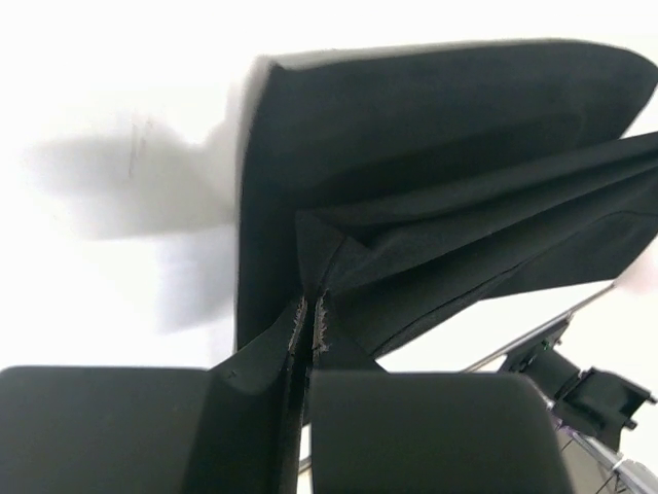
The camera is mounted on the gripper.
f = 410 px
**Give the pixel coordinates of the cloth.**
[433, 155]

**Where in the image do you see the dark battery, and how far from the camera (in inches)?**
Not in this picture.

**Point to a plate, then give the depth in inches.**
No plate visible.

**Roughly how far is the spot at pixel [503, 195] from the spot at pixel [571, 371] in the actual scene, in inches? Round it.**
17

